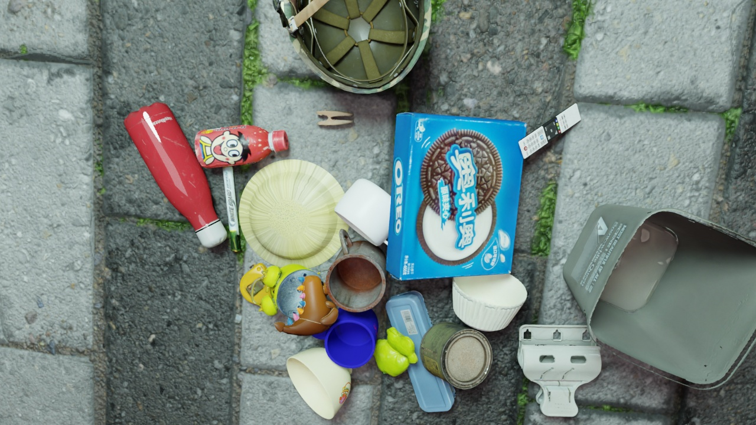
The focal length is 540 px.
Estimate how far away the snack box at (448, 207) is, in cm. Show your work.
Edges: (456, 116), (456, 277)
Actual span ~ 23.9 cm
Span in pixels = 277 - 116 = 161 px
Distance from the camera = focal length * actual span / span in pixels = 540 * 23.9 / 161 = 80.2 cm
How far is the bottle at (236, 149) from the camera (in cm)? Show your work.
Edges: (194, 150), (288, 138)
Actual span ~ 14.8 cm
Span in pixels = sqrt((288 - 194)**2 + (150 - 138)**2) = 95 px
Distance from the camera = focal length * actual span / span in pixels = 540 * 14.8 / 95 = 84.1 cm
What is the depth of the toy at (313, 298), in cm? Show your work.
Edges: (317, 275), (280, 332)
Actual span ~ 10.1 cm
Span in pixels = sqrt((317 - 280)**2 + (332 - 275)**2) = 68 px
Distance from the camera = focal length * actual span / span in pixels = 540 * 10.1 / 68 = 80.2 cm
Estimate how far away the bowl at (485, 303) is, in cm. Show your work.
Edges: (452, 297), (527, 297)
Actual span ~ 11.7 cm
Span in pixels = 527 - 452 = 75 px
Distance from the camera = focal length * actual span / span in pixels = 540 * 11.7 / 75 = 84.2 cm
